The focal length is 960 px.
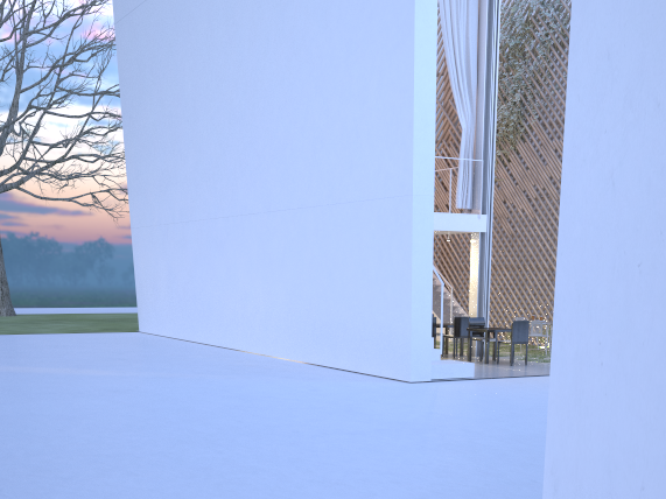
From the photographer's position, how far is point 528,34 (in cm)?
1264

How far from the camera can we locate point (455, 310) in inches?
525

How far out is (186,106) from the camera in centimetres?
1238

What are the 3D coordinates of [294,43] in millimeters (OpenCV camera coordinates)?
(-311, -1667, 9745)

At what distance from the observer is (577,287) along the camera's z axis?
3124mm

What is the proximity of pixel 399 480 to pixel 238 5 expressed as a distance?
7640mm

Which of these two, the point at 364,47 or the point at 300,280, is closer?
the point at 364,47

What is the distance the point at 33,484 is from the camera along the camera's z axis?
3.95 m

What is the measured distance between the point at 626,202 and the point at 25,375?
6484 millimetres

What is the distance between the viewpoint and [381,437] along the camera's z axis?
16.8 feet

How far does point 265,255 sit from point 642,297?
25.4 feet

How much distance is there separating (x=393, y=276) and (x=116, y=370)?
2.66 metres

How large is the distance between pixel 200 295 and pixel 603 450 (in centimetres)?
961

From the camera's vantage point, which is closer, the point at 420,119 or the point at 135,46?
the point at 420,119

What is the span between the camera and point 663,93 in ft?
9.42

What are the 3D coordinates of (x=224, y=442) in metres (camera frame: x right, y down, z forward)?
(-0.57, 0.94, 4.99)

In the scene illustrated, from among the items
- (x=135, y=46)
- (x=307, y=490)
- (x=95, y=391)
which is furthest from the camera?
(x=135, y=46)

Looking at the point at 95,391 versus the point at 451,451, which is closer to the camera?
the point at 451,451

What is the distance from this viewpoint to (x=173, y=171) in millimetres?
12912

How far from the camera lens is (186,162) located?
12.5 meters

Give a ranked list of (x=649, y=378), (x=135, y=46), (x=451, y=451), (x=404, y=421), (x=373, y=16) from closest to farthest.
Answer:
(x=649, y=378) → (x=451, y=451) → (x=404, y=421) → (x=373, y=16) → (x=135, y=46)

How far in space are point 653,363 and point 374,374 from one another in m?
5.66

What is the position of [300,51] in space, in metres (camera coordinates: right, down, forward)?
(-0.26, -1.59, 9.64)
